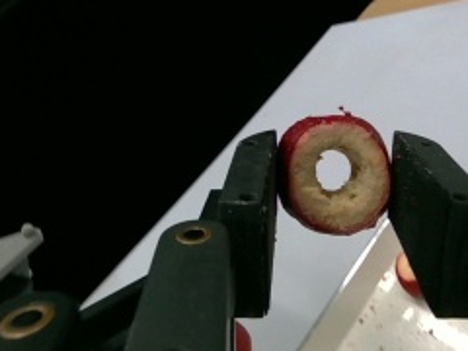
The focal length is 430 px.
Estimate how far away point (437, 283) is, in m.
0.07
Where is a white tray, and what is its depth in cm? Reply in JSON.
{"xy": [377, 332], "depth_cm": 22.8}
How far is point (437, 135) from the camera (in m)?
0.31
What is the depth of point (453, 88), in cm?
34.1
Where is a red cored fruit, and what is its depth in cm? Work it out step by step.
Position in the image: (342, 211)
Edge pixels: (333, 116), (333, 233)
Size in the image = 233 − 116 = 117 px
Physical size ≈ 2.3 cm
Depth = focal length × physical size ÷ size in the image = 430 × 2.3 ÷ 117 = 8.5 cm
